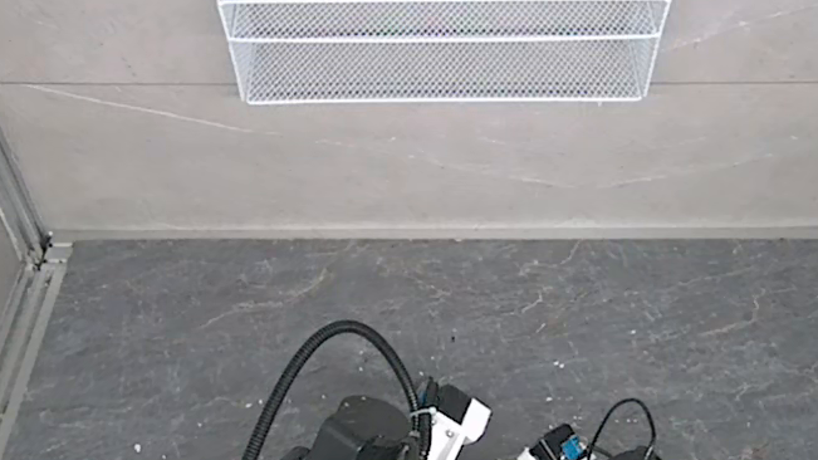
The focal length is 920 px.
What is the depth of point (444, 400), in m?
0.764
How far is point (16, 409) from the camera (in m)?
1.069
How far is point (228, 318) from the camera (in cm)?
115.1
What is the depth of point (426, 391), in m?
0.766
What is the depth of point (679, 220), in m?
1.261
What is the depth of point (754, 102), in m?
1.113
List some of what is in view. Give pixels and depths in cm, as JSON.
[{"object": "white wire mesh basket", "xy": [310, 32], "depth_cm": 102.3}]
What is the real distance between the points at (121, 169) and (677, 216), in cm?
74.7
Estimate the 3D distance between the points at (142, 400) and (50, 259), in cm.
30.9
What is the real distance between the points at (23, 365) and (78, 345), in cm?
7.2
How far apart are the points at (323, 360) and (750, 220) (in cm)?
62.2
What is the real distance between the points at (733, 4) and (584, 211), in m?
0.332
